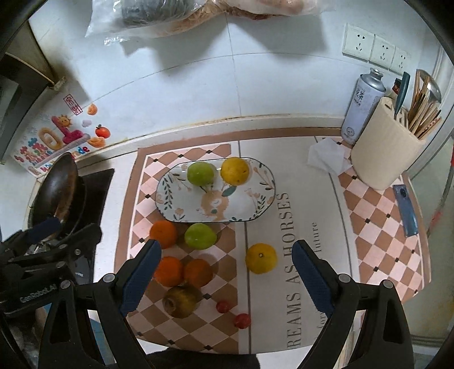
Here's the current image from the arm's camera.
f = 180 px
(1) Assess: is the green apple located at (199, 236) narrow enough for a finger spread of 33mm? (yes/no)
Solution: no
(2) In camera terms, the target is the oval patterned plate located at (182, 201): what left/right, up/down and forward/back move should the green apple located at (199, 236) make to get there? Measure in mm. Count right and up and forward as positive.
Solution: [-53, 60, 84]
